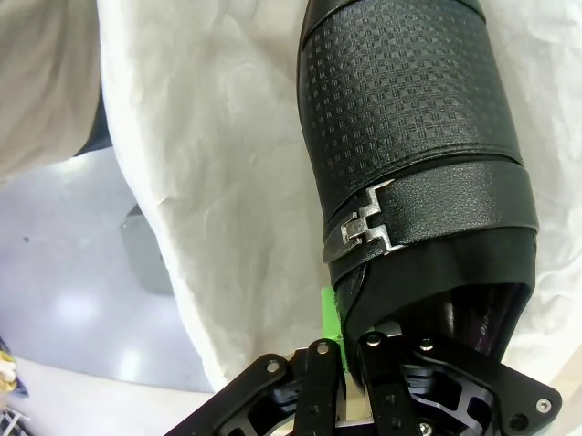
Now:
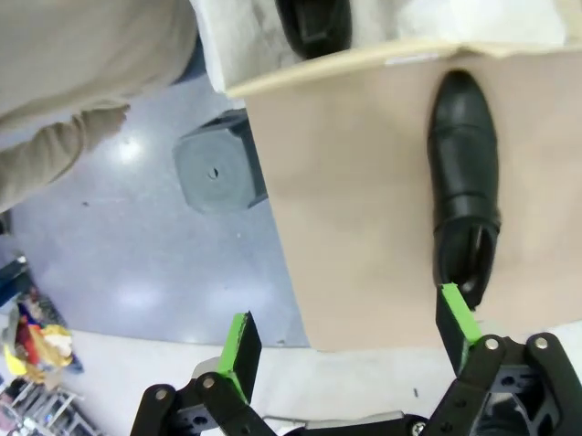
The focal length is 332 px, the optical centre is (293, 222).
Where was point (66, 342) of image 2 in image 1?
[10, 368]
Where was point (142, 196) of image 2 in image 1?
[85, 241]
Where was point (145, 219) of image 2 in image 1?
[88, 264]
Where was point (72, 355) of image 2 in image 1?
[17, 380]
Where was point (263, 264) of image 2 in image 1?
hidden
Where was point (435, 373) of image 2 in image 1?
hidden
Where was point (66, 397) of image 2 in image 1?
[12, 416]
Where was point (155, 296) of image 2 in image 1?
[100, 338]
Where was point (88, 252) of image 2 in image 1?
[29, 287]
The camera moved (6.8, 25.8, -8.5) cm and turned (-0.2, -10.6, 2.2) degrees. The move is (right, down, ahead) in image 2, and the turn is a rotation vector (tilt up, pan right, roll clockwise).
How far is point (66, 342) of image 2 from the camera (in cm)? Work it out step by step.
Match in image 1: (10, 368)
Lens distortion: too large to triangulate
Depth ≈ 252.3 cm
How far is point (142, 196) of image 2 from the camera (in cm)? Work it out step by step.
Match in image 1: (85, 241)
Lens distortion: too large to triangulate
Depth ≈ 164.2 cm
